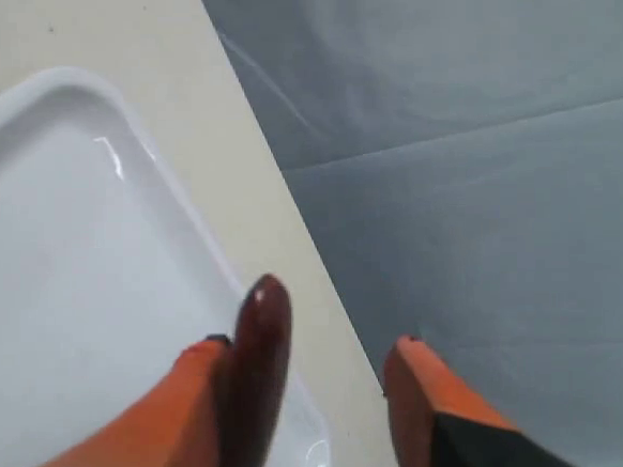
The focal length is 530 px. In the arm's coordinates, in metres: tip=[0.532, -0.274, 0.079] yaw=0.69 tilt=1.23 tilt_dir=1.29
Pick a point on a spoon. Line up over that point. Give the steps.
Spoon: pixel (255, 369)
Where the gripper would land: (32, 366)
Offset right in the picture ≈ -0.019 m, after correcting for the viewing angle (in raw pixels, the point is right of the landing spot)
Offset up in the picture ≈ 0.002 m
Picture right, in the arm's axes = (cos(yaw), sin(yaw)) = (cos(0.69), sin(0.69)) = (0.771, 0.637)
Picture up, in the arm's axes = (-sin(yaw), cos(yaw)) = (-0.637, 0.771)
Move = offset right × picture right + offset up × picture up = -0.019 × (0.771, 0.637) + 0.002 × (-0.637, 0.771) = (-0.016, -0.011) m
Goal = tip + move = (0.532, -0.274) + (-0.016, -0.011) = (0.516, -0.285) m
Distance to move = √((-0.016)² + (-0.011)²) = 0.019 m
Lined up before moving (within 0.02 m)? 0.019 < 0.02, so yes
